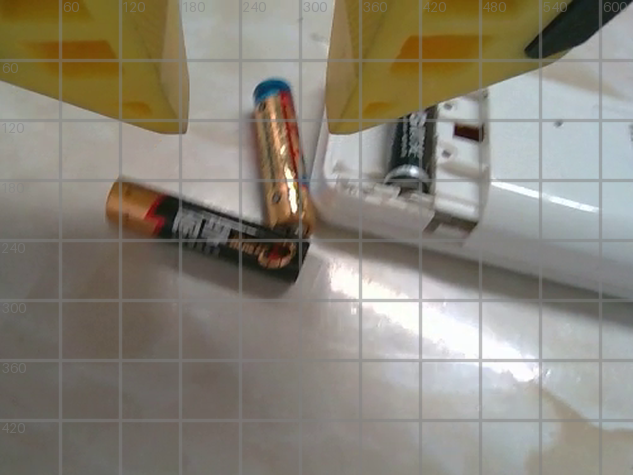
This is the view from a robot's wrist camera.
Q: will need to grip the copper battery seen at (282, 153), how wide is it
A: 0.011 m
